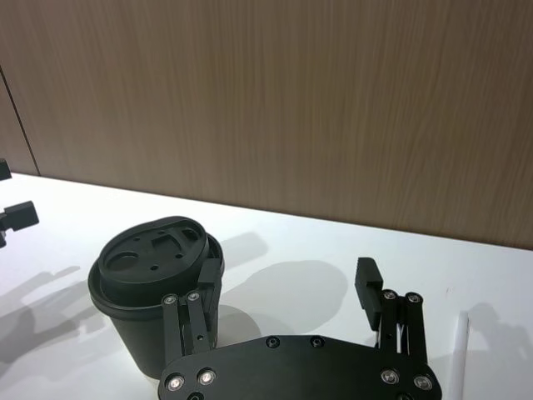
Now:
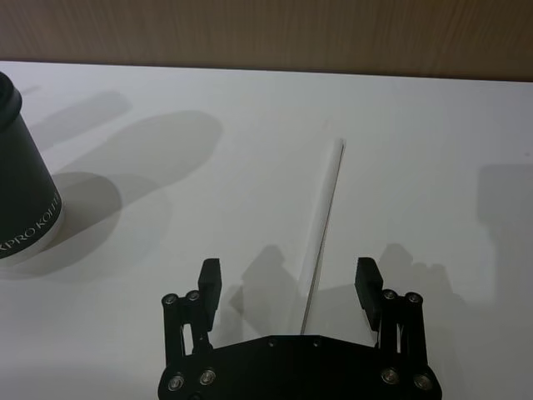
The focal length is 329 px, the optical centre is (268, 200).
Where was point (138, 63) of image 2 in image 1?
[272, 209]
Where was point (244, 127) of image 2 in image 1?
hidden
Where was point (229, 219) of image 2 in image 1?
hidden
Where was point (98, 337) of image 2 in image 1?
out of view
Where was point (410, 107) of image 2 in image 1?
out of view
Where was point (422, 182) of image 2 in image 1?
out of view
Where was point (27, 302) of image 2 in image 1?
out of view
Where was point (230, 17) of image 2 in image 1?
[357, 184]
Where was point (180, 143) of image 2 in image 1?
[310, 291]
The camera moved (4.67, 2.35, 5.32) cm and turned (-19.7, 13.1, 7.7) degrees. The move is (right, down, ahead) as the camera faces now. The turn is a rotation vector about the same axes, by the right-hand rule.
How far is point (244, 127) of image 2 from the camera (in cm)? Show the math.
Match in image 1: hidden, so can't triangulate
Depth by eye ~ 30.5 cm
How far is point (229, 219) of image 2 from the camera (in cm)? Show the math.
Match in image 1: hidden, so can't triangulate
Depth by eye ~ 23.1 cm
